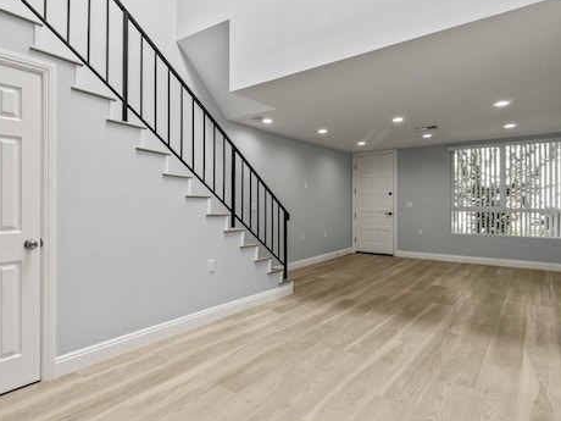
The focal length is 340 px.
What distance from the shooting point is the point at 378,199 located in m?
7.66

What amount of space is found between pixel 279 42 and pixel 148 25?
1.85m

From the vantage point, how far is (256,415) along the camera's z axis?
190cm

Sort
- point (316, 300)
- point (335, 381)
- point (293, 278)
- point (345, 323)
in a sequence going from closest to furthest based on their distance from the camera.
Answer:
point (335, 381)
point (345, 323)
point (316, 300)
point (293, 278)

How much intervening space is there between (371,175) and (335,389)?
6156 mm

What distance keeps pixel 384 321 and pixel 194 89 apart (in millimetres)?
3633

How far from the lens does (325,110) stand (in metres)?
4.39

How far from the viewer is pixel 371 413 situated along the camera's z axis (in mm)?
1946

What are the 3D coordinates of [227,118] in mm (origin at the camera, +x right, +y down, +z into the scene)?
(-782, -1341, 4891)

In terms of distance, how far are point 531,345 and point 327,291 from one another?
7.22 feet

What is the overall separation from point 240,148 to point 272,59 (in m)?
2.03

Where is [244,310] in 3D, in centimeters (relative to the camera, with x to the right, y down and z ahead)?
(-39, 107, 364)

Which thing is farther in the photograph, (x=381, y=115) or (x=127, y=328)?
(x=381, y=115)

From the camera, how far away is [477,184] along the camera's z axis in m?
6.60

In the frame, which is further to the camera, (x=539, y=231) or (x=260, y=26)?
(x=539, y=231)

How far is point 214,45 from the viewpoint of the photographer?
13.5 feet

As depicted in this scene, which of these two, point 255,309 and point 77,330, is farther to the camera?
point 255,309

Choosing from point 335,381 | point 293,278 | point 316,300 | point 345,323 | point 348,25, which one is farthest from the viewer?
point 293,278

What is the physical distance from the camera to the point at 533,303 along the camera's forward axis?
4.11m

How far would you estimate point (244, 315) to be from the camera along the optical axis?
3.50 metres

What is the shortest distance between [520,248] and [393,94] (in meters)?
4.30

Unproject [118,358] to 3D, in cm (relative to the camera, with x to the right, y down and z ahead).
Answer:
(-121, 110, 250)

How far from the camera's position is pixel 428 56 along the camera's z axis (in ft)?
9.26
